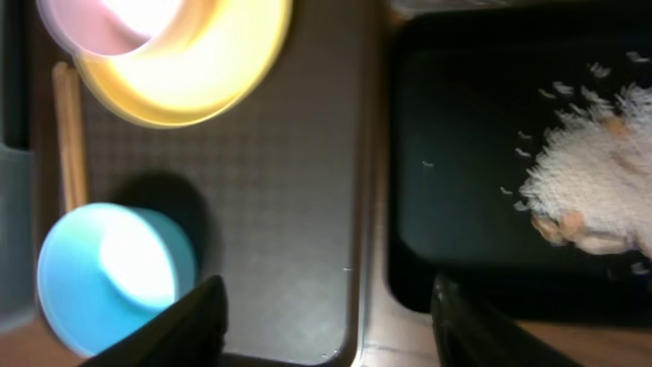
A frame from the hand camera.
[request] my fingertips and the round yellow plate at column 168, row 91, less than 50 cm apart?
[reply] yes
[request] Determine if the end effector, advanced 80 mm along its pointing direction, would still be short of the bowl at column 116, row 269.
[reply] yes
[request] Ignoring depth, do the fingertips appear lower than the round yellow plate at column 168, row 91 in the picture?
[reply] yes
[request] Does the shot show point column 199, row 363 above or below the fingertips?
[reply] below
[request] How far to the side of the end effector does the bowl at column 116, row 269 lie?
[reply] left: 186 mm
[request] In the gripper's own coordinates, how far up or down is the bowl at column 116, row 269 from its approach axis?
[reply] down: 122 mm
